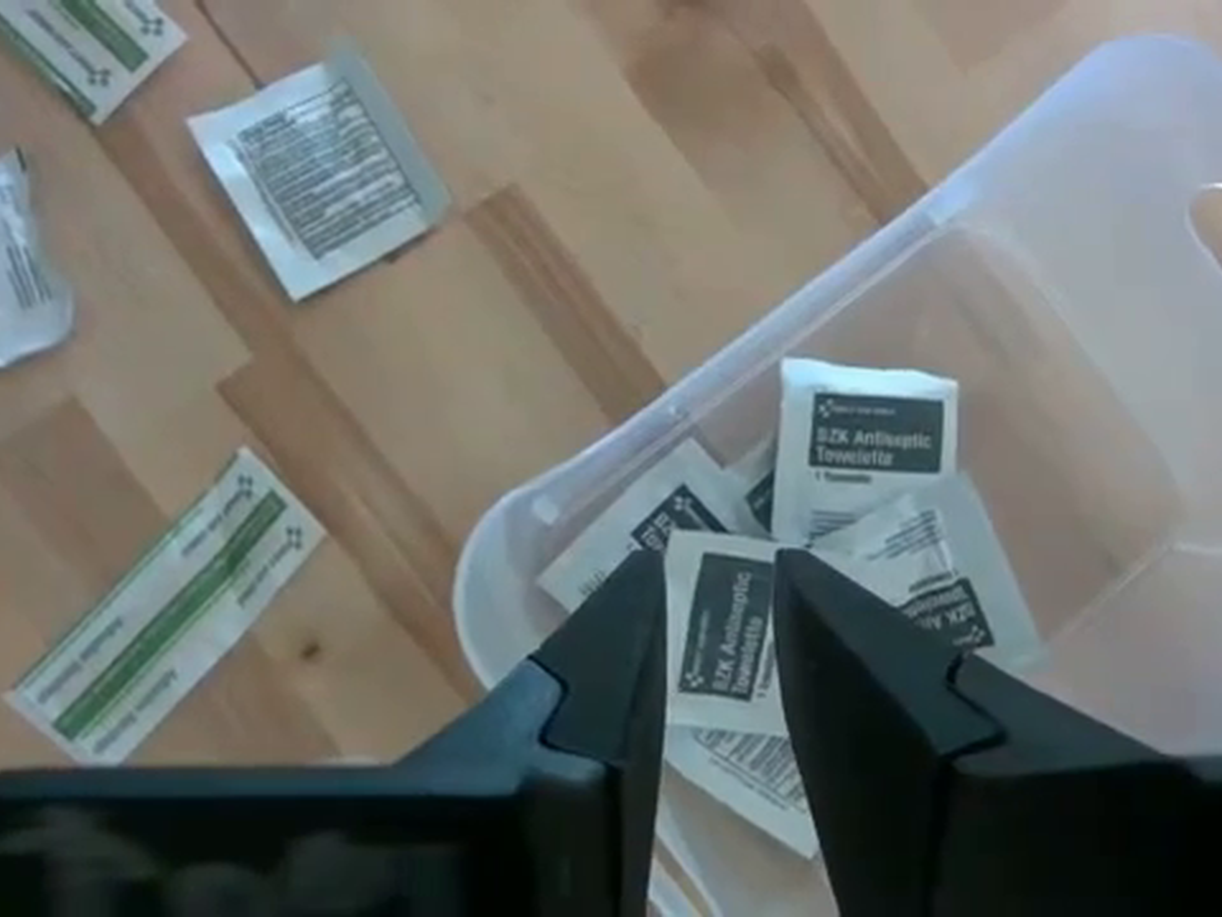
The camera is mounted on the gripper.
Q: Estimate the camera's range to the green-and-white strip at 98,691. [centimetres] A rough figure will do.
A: 22 cm or so.
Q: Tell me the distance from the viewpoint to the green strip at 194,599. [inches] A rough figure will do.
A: Looks like 9 in.
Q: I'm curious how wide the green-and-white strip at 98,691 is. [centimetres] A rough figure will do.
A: 3 cm
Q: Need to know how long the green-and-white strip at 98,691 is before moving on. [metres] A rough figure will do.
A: It comes to about 0.09 m.
